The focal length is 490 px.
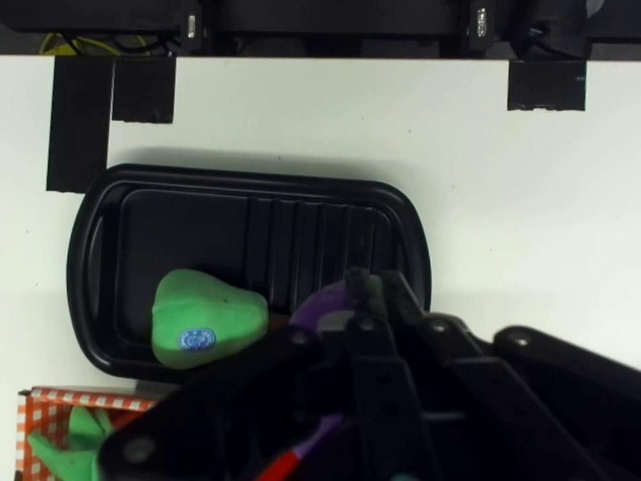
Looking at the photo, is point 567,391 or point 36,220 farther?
point 36,220

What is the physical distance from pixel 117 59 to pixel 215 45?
0.079 meters

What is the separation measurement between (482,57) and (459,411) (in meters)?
0.328

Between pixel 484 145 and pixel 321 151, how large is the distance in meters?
0.114

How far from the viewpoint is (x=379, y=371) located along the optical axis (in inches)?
4.01

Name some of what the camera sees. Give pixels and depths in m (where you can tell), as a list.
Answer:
- green toy [206, 321]: 0.306 m
- black tray [179, 224]: 0.368 m
- purple toy [322, 304]

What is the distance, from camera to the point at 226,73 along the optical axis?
36.4 cm

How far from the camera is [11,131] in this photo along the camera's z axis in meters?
0.375

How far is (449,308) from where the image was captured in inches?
14.19

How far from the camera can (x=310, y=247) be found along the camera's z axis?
360mm

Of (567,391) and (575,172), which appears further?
(575,172)

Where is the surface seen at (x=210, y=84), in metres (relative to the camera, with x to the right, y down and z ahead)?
(-0.083, -0.118, 0.365)

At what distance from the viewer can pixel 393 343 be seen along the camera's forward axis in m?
0.121

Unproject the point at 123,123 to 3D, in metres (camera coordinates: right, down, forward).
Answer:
(-0.153, -0.090, 0.369)

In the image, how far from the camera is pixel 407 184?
35.9 centimetres

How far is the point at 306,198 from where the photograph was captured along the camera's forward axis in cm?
35.0

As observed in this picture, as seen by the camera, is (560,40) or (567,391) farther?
(560,40)

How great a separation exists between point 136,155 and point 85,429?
7.82 inches
